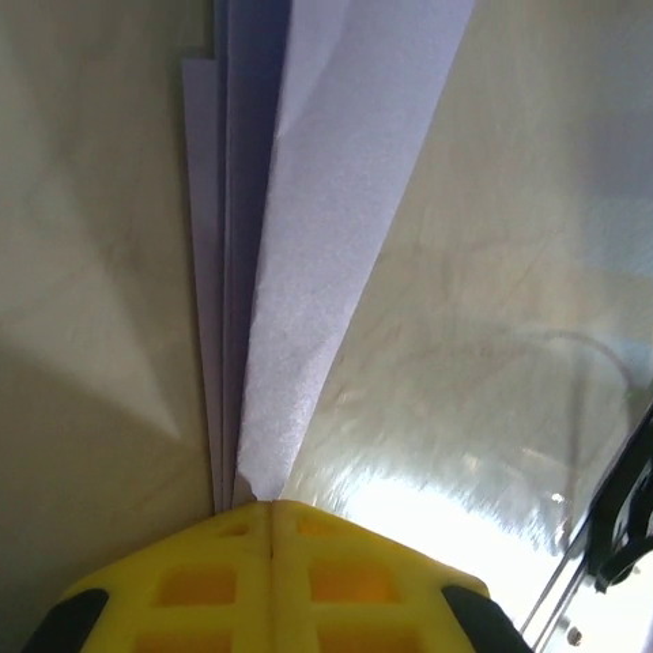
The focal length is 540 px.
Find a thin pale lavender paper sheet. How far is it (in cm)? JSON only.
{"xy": [199, 71], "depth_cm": 6.6}
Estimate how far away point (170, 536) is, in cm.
7.6
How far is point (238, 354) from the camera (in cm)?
8.0
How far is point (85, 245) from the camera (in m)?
0.06
